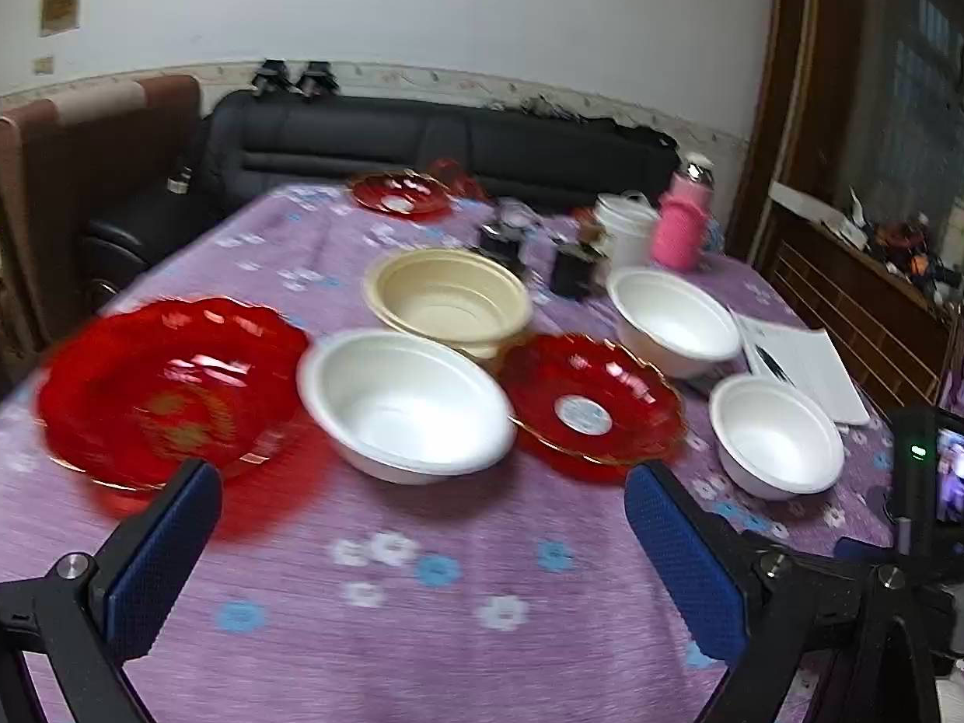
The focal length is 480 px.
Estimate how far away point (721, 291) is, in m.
0.644
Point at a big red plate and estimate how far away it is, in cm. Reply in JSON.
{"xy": [160, 385], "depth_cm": 32.4}
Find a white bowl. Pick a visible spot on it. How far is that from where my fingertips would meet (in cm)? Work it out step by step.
Where the fingertips would meet: at (423, 445), depth ≈ 13.1 cm
White bowl: at (406, 409), depth ≈ 34.4 cm
Ahead = object depth − fingertip depth = 34.4 − 13.1 = 21.3 cm
Right of the fingertips ≈ -1.2 cm
Down from the fingertips ≈ 2.9 cm
Distance = √(ahead² + right² + down²) = √(21.3² + (-1.2)² + 2.9²) = 21.5 cm
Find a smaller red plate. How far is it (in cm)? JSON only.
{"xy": [592, 409], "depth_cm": 37.8}
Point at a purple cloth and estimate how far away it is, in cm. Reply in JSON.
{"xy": [484, 637], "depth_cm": 20.3}
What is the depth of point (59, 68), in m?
1.613
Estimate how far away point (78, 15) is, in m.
1.484
